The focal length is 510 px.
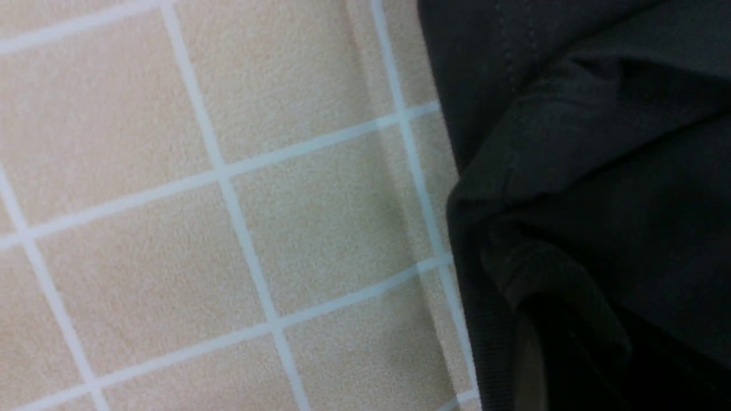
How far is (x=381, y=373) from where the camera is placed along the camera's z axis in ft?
0.440

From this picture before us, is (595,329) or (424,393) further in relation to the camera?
(424,393)

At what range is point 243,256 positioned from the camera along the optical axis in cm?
12.3

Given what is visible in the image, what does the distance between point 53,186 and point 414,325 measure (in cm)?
9.1

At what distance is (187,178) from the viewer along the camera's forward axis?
118 mm

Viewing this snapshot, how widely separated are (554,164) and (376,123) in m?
0.045

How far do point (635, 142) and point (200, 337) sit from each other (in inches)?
4.67

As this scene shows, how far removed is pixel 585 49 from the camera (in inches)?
4.80

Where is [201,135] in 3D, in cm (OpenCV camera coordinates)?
(-3.7, -1.7, 11.7)

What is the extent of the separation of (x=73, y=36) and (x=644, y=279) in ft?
0.482

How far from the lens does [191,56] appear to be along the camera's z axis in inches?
4.46

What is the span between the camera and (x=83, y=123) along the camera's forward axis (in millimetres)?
113

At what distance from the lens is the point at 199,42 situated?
0.113 metres

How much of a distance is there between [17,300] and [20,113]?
0.138 feet

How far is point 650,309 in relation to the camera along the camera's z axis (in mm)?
136

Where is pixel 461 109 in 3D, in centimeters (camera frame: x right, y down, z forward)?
(2.3, -2.5, 12.6)

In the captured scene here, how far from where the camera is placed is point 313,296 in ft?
0.418

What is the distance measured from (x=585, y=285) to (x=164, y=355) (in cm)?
9.9

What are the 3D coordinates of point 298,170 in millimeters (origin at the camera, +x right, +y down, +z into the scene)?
(-16, -10, 122)
